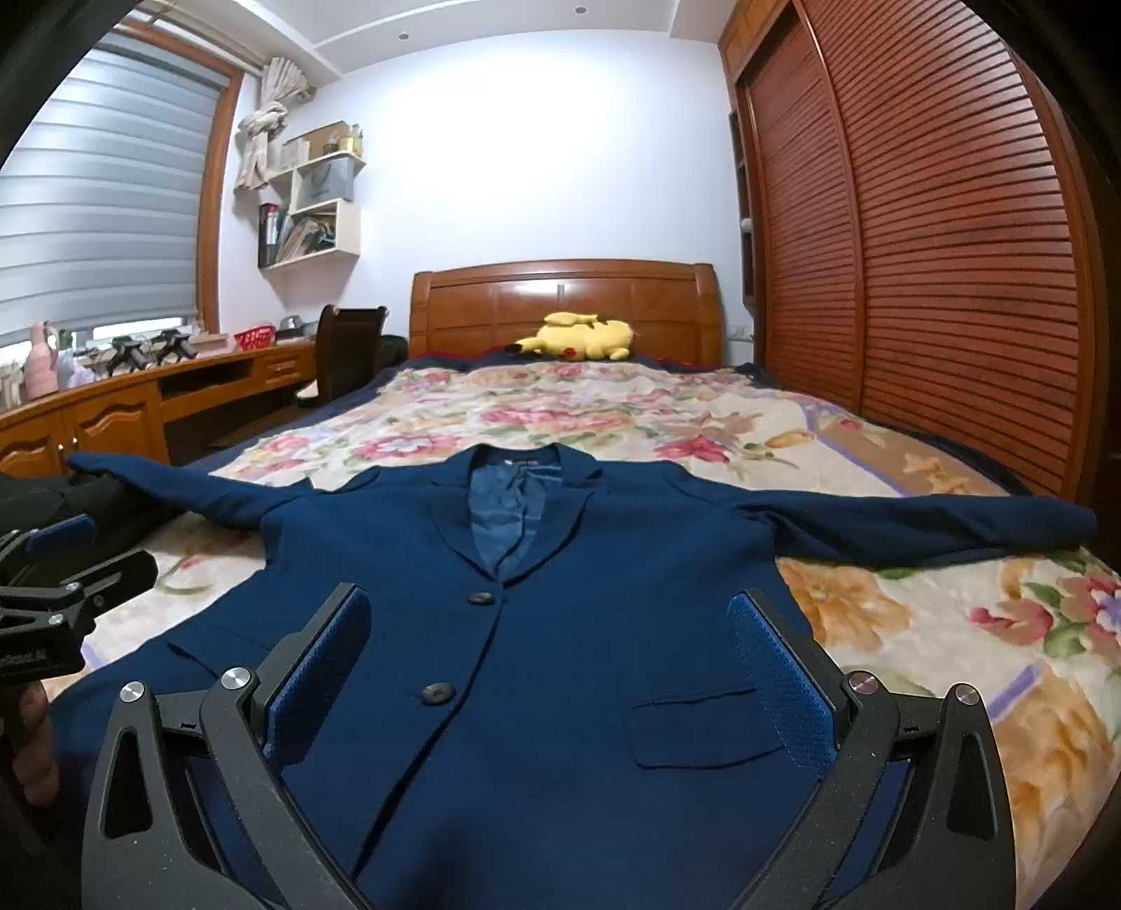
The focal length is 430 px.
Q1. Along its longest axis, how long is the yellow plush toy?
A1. around 14.8in

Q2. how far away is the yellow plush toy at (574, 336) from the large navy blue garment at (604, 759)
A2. around 64.5in

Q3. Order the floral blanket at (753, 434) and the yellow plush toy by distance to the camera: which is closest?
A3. the floral blanket

